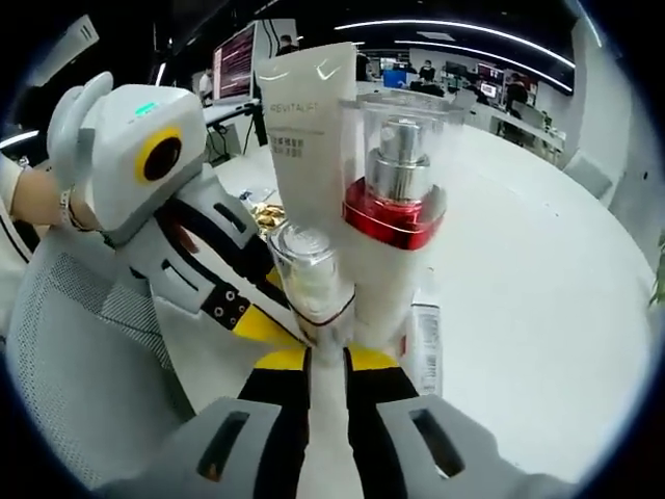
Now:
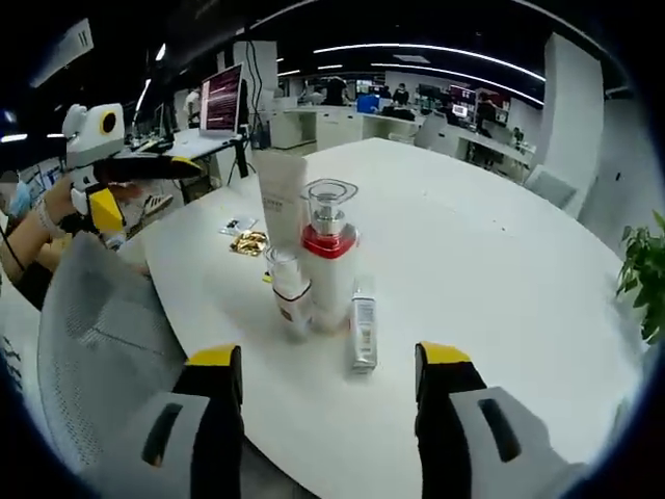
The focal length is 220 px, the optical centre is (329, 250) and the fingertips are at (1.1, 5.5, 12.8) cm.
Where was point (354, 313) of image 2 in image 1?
[413, 327]
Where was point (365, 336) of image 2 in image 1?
[430, 367]
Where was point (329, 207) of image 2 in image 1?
[409, 133]
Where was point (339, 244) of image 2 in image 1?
[420, 223]
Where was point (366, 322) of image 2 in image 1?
[430, 344]
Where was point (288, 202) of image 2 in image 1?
[314, 134]
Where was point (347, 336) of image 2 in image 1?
[399, 360]
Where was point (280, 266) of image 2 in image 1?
[299, 264]
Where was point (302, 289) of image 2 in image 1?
[340, 305]
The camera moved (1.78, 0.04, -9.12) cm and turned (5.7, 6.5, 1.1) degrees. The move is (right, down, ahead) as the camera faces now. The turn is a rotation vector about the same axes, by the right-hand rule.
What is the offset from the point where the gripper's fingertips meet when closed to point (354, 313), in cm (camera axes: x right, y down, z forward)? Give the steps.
Match in image 1: (413, 327)
Lens distortion: too large to triangulate
Depth ~ 23.1 cm
Right of the camera ~ 2.8 cm
Down from the camera ~ 6.9 cm
Offset = (right, down, depth) - fingertips = (2.8, 6.9, 23.1) - (1.1, 5.5, 12.8) = (1.7, 1.4, 10.3) cm
Between the fingers? no
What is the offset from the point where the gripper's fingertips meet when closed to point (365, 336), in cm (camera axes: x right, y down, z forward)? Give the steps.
Match in image 1: (430, 367)
Lens distortion: too large to triangulate
Depth ~ 20.6 cm
Right of the camera ~ 3.6 cm
Down from the camera ~ 8.7 cm
Offset = (right, down, depth) - fingertips = (3.6, 8.7, 20.6) - (1.1, 5.5, 12.8) = (2.5, 3.2, 7.8) cm
Between the fingers? no
